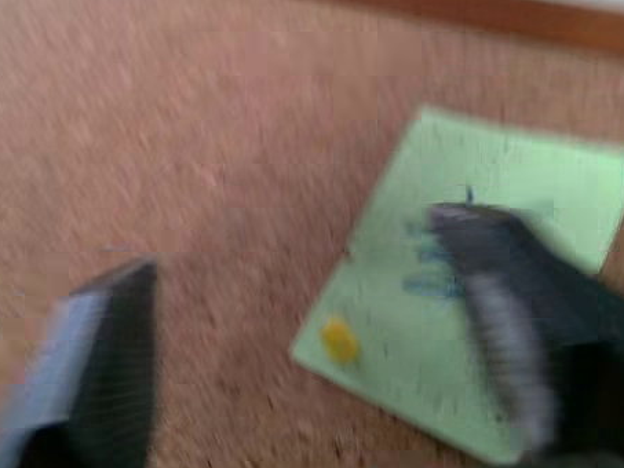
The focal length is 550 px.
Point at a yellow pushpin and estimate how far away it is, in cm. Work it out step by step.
Location: (338, 339)
Endpoints: (328, 319), (349, 361)
Apparent size = sqrt((349 - 328)**2 + (361 - 319)**2) = 47 px
Actual size ~ 1.1 cm
Distance = focal length * actual size / apparent size = 550 * 1.1 / 47 = 12.9 cm
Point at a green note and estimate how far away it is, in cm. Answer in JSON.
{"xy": [418, 368], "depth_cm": 12.4}
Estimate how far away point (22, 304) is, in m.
0.16
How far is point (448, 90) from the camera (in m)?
0.16
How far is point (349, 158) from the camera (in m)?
0.16
